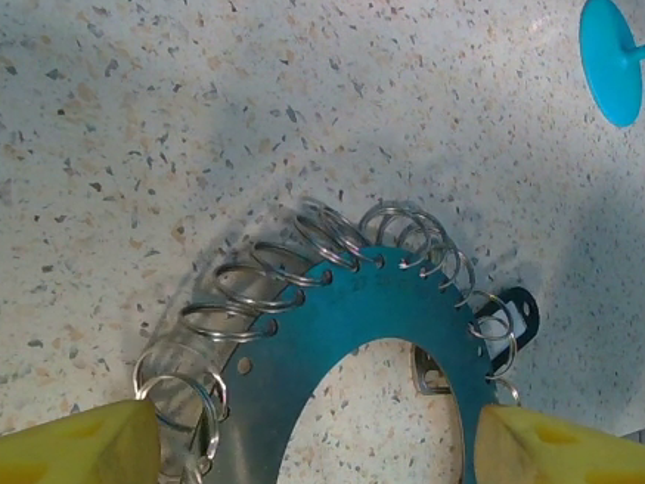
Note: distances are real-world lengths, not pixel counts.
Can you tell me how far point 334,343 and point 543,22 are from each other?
20.5 cm

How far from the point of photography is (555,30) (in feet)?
0.933

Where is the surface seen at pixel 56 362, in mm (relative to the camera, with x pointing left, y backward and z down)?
(57, -122, 26)

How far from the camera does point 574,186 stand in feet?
0.925

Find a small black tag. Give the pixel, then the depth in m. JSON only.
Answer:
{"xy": [518, 310], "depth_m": 0.230}

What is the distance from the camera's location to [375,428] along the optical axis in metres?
0.181

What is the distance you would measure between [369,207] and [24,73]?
4.21 inches

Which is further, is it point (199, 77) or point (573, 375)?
point (573, 375)

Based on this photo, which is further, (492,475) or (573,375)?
(573,375)

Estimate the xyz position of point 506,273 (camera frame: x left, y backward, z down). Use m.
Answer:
(-0.075, -0.236, 0.013)

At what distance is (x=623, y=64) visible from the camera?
317 mm

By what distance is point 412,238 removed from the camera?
0.200 m

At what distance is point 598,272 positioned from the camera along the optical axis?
290mm

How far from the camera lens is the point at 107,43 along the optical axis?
0.441ft

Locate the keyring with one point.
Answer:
(338, 310)

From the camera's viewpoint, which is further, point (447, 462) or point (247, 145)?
point (447, 462)

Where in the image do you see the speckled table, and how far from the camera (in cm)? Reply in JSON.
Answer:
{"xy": [58, 92], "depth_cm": 12.6}

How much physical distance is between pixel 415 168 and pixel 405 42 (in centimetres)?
4.7

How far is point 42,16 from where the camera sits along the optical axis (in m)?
0.125

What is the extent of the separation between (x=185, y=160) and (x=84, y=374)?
0.057 meters
